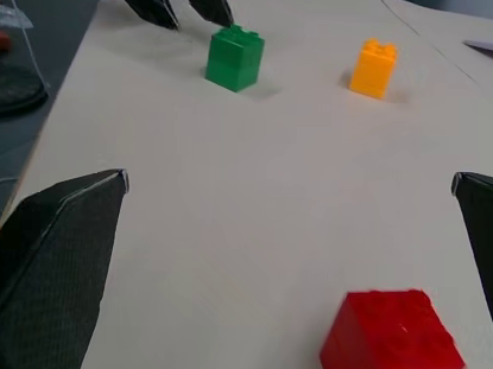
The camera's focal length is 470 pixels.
**In the camera's view, which way would the green cube at (235, 53) need to slide to line up with the red cube at (391, 361): right or left?
(A) left (B) right**
(B) right

**If this photo were rotated 180 degrees, would the red cube at (391, 361) end up to the right or left of the green cube at (235, 53)?
(A) right (B) left**
(B) left

**In a depth map from this camera where larger values mean farther, would the red cube at (391, 361) have a larger value than the green cube at (235, 53)?
(A) no (B) yes**
(A) no

